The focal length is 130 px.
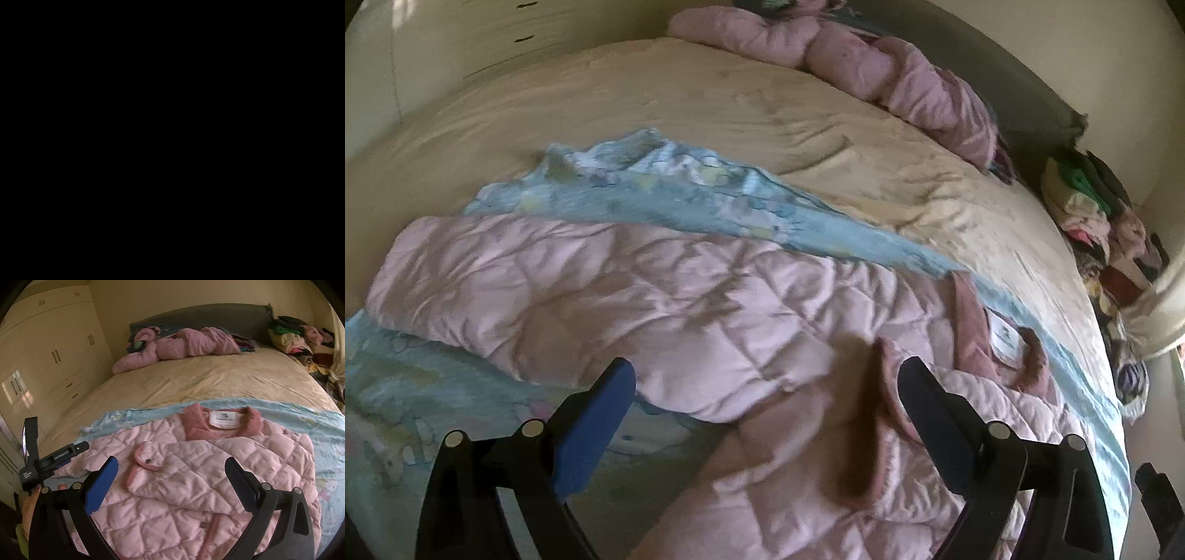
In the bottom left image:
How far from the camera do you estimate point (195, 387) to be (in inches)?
24.46

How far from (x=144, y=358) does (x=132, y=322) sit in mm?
1236

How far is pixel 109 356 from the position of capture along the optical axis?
7.458 ft

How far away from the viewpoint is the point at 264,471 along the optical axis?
0.20 metres

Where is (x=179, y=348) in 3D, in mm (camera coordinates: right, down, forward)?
(72, -692, 1109)

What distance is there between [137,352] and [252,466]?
148.3 cm

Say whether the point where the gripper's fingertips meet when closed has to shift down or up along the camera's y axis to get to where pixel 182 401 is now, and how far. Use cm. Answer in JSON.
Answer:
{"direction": "up", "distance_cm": 12.4}

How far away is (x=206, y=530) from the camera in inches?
6.75

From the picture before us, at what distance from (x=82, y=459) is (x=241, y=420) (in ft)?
1.75

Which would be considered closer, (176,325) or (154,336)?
(154,336)

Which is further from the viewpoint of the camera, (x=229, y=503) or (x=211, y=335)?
(x=211, y=335)

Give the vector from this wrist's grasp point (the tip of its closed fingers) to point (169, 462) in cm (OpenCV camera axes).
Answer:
(-0.6, 5.4, 15.7)

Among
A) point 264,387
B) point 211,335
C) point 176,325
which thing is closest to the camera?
point 264,387

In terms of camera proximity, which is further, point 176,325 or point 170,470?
point 176,325

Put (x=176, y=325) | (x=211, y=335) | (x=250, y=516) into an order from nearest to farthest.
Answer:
1. (x=250, y=516)
2. (x=211, y=335)
3. (x=176, y=325)

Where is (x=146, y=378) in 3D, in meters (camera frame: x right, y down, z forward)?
(-0.185, -0.323, 0.955)

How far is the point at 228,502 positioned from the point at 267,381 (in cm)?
64.8

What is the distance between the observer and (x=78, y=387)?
172.7cm

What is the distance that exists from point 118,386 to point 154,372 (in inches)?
12.75

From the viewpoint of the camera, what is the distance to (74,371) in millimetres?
1616

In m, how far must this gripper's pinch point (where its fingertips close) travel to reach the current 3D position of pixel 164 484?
0.14

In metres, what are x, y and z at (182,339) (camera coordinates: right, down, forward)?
(0.099, -0.780, 1.078)

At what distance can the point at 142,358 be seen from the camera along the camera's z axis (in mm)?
1243

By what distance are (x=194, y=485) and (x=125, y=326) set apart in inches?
101.27

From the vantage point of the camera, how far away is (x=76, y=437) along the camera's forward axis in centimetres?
57.2

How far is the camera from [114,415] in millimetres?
602

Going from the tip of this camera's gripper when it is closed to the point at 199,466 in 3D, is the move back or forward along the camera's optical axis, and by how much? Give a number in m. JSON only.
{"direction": "forward", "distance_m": 0.126}
